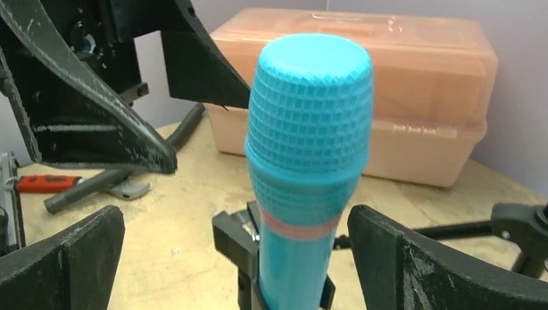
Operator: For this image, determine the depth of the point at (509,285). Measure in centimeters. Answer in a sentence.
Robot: In camera coordinates, the point at (509,285) has a depth of 7.6 cm.
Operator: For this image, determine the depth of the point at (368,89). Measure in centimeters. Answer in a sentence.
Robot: In camera coordinates, the point at (368,89) has a depth of 12.3 cm.
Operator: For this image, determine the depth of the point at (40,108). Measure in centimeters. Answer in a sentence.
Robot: In camera coordinates, the point at (40,108) has a depth of 19.6 cm.
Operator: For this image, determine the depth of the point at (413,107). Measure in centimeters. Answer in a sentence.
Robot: In camera coordinates, the point at (413,107) has a depth of 55.3 cm.
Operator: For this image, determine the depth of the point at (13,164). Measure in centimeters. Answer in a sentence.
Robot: In camera coordinates, the point at (13,164) has a depth of 66.8 cm.
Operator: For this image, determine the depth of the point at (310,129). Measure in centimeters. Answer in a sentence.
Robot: In camera coordinates, the point at (310,129) has a depth of 12.0 cm.
